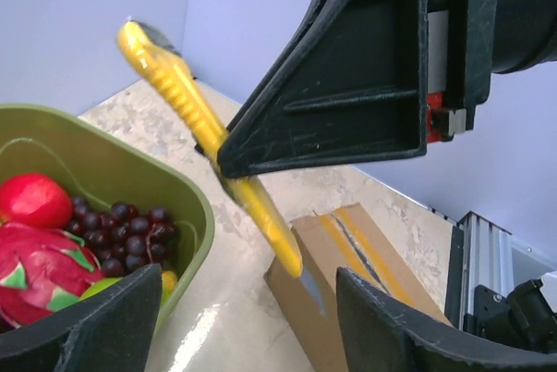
If the dragon fruit at pixel x=38, y=269 were turned to face toward the yellow utility knife at pixel x=147, y=49, which way would it face in the image, left or right?
Right.
Would sliding the dragon fruit at pixel x=38, y=269 a little leftward in the image bring it nearer to the yellow utility knife at pixel x=147, y=49?
No.
